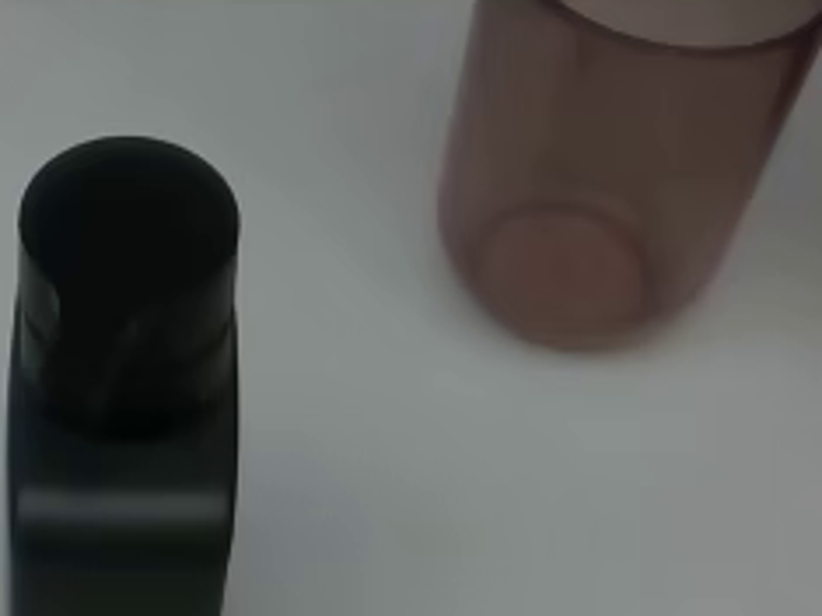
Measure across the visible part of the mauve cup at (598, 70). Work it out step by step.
Actual size ≈ 6.2 cm
Opposite edges: (478, 14), (766, 149)
Size in the image = sqrt((766 - 478)^2 + (149 - 14)^2) = 318 px
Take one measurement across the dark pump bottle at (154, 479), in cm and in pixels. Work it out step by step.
Actual size ≈ 3.2 cm
Opposite edges: (8, 479), (236, 479)
Size in the image = 236 - 8 = 228 px
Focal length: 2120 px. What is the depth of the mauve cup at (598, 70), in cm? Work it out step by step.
Distance from the camera = focal length * actual size / size in the image = 2120 * 6.2 / 318 = 41.3 cm
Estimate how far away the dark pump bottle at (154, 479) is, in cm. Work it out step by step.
Distance from the camera = focal length * actual size / size in the image = 2120 * 3.2 / 228 = 29.8 cm
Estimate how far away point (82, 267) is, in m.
0.278
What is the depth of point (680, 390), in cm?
46.9
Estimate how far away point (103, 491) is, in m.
0.296
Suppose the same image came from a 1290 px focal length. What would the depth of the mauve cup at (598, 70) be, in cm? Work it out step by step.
Distance from the camera = focal length * actual size / size in the image = 1290 * 6.2 / 318 = 25.2 cm
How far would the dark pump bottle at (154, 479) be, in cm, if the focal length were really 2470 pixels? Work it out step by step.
Distance from the camera = focal length * actual size / size in the image = 2470 * 3.2 / 228 = 34.7 cm
